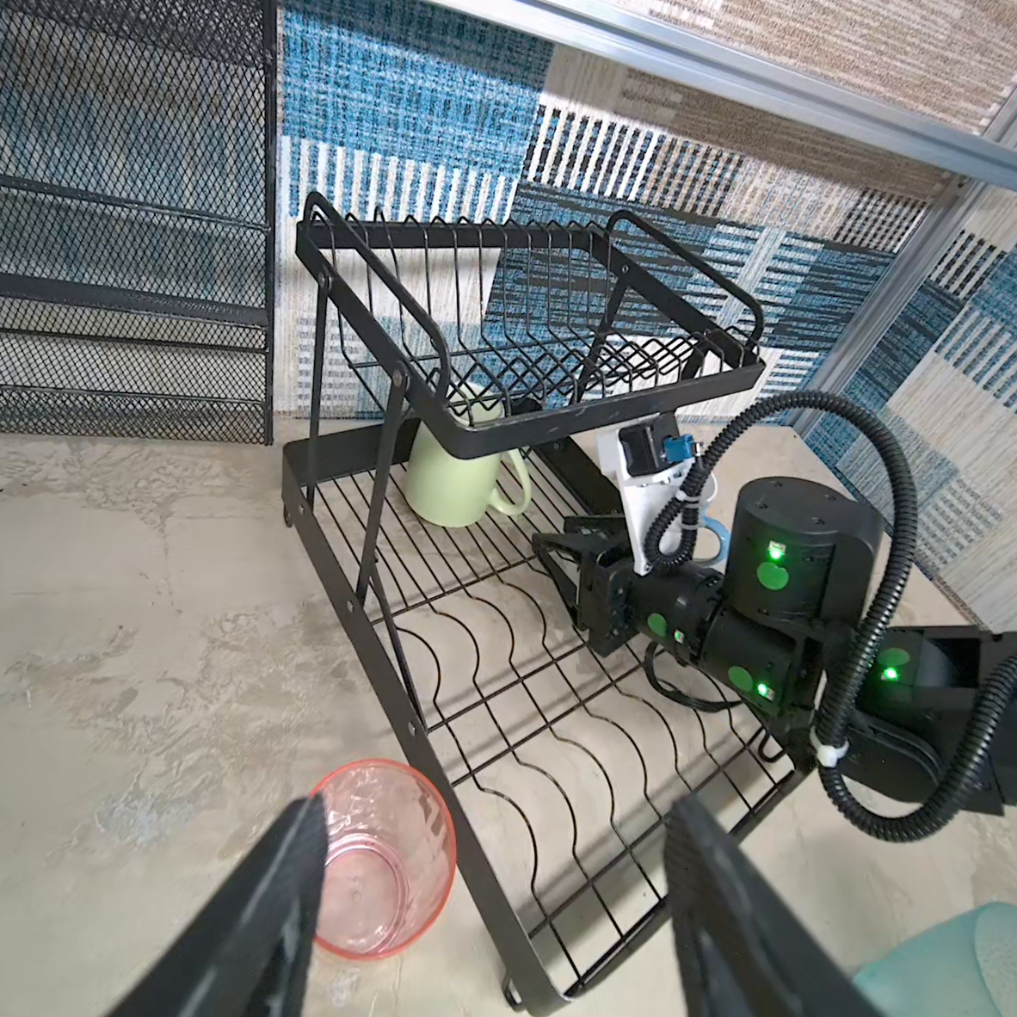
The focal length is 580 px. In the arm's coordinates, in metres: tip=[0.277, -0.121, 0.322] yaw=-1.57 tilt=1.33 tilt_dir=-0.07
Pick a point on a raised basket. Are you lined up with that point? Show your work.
Raised basket: at (595, 408)
Spot straight below the gripper: below the image
Gap right in the image ≈ 0.069 m
Gap up in the image ≈ 0.224 m
Image right, in the arm's axes = (cos(yaw), sin(yaw)) = (cos(-1.57), sin(-1.57)) = (0.001, -1.000)
Image up, in the arm's axes = (-sin(yaw), cos(yaw)) = (1.000, 0.001)
Move = gap right × image right + gap up × image up = 0.069 × (0.001, -1.000) + 0.224 × (1.000, 0.001) = (0.224, -0.069) m
Target = tip + move = (0.277, -0.121) + (0.224, -0.069) = (0.501, -0.190) m
Length of the move = √(0.224² + (-0.069)²) = 0.234 m
Lined up (within 0.02 m)? 0.234 ≥ 0.02, so no
